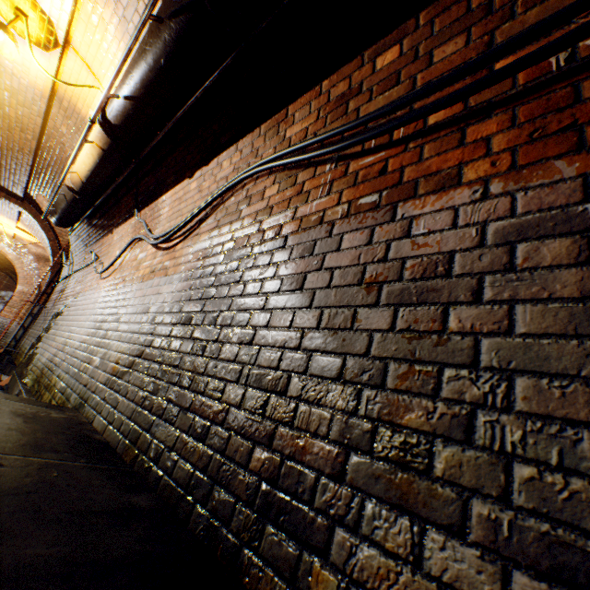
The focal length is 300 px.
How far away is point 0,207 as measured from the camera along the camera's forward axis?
961 cm

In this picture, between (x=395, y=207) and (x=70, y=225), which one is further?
(x=70, y=225)

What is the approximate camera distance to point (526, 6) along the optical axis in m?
1.13

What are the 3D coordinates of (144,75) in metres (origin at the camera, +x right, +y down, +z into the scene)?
(-1.23, -1.79, 2.40)

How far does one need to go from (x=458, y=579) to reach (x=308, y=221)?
1387mm

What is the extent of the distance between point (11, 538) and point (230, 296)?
1.22 meters

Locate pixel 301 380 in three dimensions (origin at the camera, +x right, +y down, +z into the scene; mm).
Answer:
(26, 320, 1108)

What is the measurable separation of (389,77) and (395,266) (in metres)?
1.15

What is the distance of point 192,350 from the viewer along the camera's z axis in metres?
1.76

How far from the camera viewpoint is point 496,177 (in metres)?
0.96

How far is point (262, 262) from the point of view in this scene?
1.69 meters

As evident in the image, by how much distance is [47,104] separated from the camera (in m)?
4.70

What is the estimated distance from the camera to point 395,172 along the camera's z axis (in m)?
1.28

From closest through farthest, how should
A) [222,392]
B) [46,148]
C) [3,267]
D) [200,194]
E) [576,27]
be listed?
[576,27] → [222,392] → [200,194] → [46,148] → [3,267]

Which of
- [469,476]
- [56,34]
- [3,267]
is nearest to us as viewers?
[469,476]

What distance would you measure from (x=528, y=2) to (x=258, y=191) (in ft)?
5.15

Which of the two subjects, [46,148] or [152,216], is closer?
[152,216]

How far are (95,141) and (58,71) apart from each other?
186 centimetres

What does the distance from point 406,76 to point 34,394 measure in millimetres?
5467

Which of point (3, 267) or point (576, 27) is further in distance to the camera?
point (3, 267)

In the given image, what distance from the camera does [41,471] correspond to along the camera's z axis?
1.20 m

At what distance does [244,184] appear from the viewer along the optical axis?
7.62ft

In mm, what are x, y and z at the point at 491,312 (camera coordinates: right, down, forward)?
(526, 48, 789)
